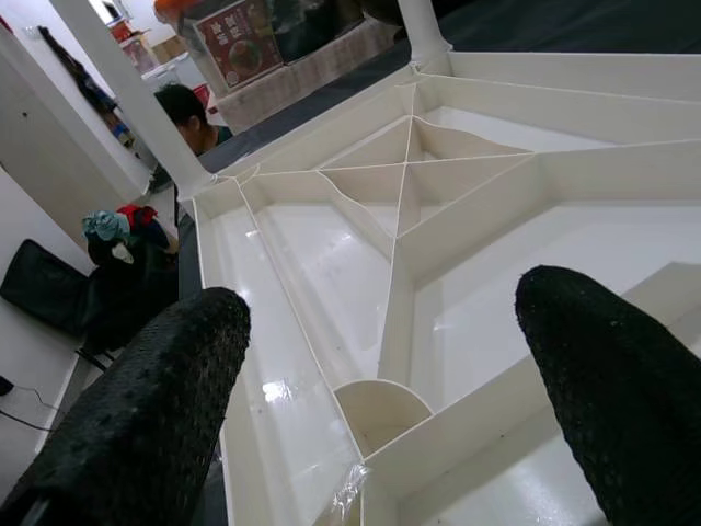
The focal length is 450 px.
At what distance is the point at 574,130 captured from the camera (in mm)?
311

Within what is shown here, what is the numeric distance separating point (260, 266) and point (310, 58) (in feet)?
3.254

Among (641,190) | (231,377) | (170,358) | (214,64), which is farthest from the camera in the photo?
(214,64)

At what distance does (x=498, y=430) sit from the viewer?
0.157 metres

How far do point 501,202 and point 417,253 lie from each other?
5.9 centimetres

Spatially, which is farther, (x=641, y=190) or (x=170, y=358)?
(x=641, y=190)

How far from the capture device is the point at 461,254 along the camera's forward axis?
263 mm

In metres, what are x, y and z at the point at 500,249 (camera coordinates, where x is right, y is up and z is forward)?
(0.082, 0.007, 0.253)

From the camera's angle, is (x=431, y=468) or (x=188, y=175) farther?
(x=188, y=175)

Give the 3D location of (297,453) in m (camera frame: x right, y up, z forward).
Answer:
(-0.025, -0.083, 0.193)

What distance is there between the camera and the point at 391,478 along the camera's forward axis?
148mm

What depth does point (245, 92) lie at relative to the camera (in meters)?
1.177

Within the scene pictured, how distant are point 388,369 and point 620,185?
16.0 cm

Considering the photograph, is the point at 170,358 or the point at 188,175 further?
the point at 188,175

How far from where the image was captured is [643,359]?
0.064 meters

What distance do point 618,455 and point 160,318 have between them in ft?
0.263

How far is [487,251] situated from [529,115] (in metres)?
0.157

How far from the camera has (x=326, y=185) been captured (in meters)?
0.376

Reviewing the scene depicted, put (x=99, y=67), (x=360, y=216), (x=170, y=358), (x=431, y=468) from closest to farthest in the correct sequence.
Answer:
(x=170, y=358)
(x=431, y=468)
(x=360, y=216)
(x=99, y=67)

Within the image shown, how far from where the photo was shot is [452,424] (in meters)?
0.147

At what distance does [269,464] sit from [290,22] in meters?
1.201

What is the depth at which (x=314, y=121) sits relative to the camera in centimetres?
53.7

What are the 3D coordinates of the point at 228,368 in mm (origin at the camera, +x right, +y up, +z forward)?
(-26, -22, 91)
